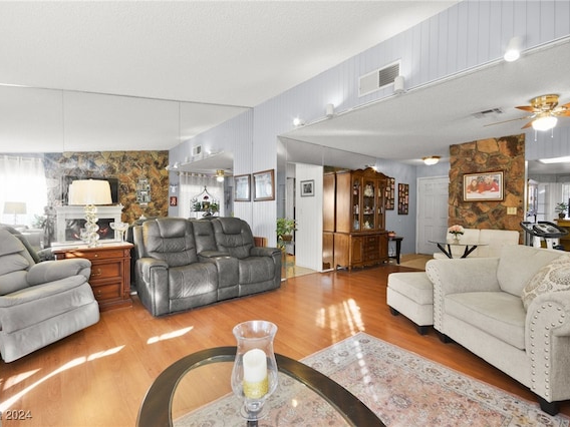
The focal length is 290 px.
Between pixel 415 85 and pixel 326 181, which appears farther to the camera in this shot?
pixel 326 181

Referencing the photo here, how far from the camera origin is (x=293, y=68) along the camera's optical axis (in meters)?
3.61

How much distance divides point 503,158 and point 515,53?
3315 mm

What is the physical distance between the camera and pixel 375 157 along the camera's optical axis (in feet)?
21.3

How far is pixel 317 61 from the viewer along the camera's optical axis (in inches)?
135

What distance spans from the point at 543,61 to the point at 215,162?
408 centimetres

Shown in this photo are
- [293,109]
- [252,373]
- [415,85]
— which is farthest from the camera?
[293,109]

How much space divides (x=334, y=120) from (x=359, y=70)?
0.69 metres

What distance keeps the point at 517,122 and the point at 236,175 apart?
167 inches

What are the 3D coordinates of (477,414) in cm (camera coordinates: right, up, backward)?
(111, -115, -160)

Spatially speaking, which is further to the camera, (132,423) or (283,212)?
(283,212)

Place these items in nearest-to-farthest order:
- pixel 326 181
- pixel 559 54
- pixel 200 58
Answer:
pixel 559 54, pixel 200 58, pixel 326 181

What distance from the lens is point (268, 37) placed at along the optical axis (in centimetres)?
288

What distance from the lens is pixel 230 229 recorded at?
14.2ft

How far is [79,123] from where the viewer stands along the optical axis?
3.93 m

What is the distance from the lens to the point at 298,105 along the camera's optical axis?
13.6 ft

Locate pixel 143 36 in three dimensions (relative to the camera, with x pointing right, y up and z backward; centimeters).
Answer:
(-137, 171, -283)

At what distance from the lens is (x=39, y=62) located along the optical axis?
128 inches

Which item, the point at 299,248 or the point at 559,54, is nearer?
the point at 559,54

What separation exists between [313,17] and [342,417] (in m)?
2.94

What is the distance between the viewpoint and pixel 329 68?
11.9 ft

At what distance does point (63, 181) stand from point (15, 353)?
225 centimetres

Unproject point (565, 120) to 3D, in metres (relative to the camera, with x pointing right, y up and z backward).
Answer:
(3.88, 1.28, -3.81)
